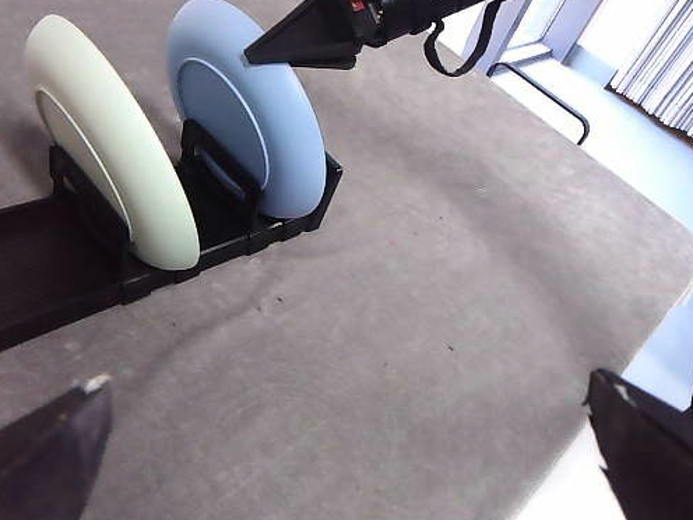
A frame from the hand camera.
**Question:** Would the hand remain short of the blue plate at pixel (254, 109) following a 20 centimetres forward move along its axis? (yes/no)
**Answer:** Yes.

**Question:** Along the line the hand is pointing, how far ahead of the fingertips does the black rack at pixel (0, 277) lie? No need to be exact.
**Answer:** 33 centimetres.

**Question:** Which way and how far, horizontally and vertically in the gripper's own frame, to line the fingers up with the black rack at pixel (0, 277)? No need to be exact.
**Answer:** 26 centimetres left; 12 centimetres down.

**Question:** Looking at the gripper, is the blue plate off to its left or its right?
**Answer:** Left.

